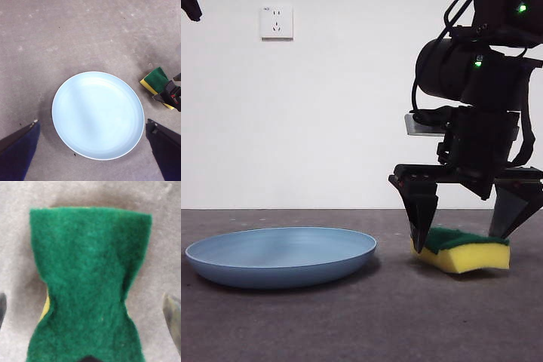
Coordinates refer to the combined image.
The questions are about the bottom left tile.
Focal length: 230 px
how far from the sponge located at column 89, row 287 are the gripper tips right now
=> Approx. 1.5cm
